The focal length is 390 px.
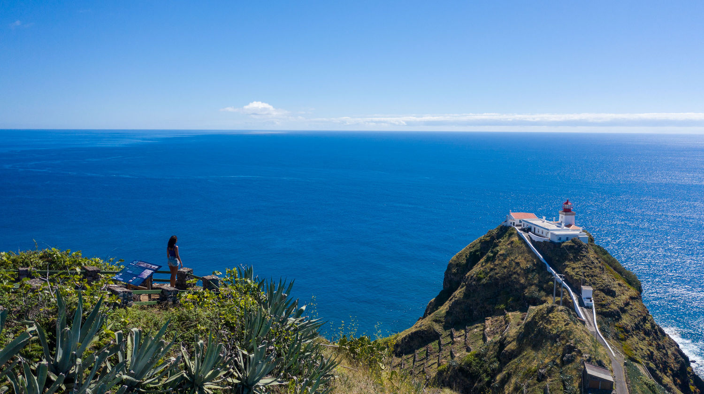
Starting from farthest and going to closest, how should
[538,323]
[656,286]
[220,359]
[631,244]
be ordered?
[631,244] > [656,286] > [538,323] > [220,359]

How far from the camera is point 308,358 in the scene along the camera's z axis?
30.8 ft

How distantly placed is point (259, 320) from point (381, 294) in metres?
48.3

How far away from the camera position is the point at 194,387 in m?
6.82

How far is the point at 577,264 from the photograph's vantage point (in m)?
39.1

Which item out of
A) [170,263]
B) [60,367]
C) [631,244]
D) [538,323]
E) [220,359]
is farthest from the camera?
[631,244]

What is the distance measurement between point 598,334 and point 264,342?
2934cm

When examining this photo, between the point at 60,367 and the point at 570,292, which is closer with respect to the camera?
the point at 60,367

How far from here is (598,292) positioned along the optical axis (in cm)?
3591

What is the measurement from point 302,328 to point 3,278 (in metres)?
7.20

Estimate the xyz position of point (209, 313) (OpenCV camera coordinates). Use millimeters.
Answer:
(-3279, 2674, 8945)

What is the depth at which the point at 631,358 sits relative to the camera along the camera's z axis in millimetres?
27406

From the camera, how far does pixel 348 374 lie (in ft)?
36.7

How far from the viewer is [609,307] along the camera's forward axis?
1321 inches

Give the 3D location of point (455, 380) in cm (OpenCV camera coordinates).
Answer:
(793, 1401, 2962)

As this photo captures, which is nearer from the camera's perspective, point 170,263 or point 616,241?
point 170,263

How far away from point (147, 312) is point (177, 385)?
11.1 ft

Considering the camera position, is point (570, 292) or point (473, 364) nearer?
point (473, 364)

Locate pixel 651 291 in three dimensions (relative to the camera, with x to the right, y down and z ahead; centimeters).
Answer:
(4358, 1377, 5659)

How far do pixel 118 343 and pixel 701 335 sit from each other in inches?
2477

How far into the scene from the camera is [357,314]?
163ft

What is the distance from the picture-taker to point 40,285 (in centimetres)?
854

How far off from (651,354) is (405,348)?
66.5 feet
